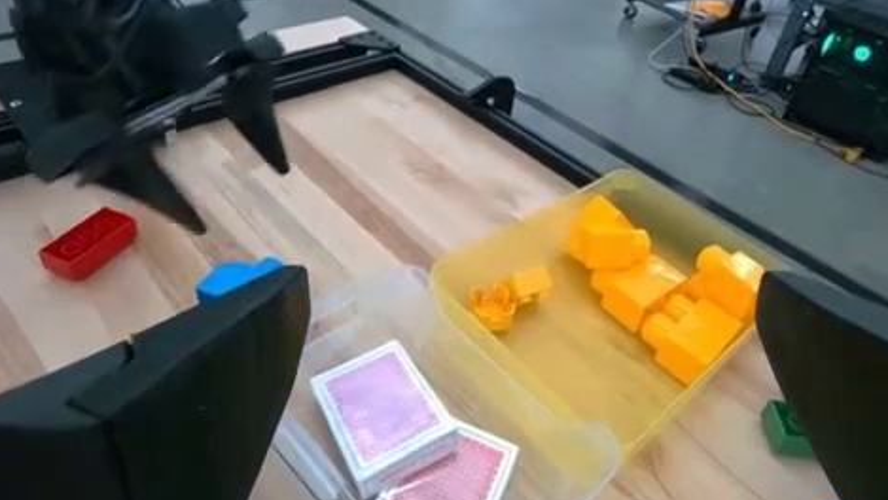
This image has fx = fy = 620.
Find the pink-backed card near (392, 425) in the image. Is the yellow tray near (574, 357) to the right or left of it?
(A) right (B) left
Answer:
(A)
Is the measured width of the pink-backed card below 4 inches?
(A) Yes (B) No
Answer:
(A)
